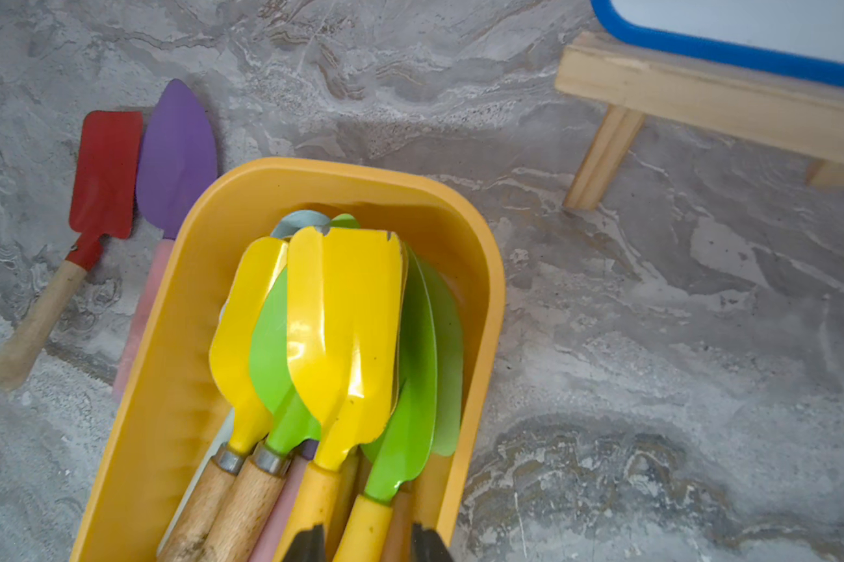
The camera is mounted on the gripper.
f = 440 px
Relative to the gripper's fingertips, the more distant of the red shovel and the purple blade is the red shovel.
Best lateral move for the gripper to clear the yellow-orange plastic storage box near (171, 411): right.
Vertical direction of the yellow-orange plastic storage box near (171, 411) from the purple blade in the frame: down
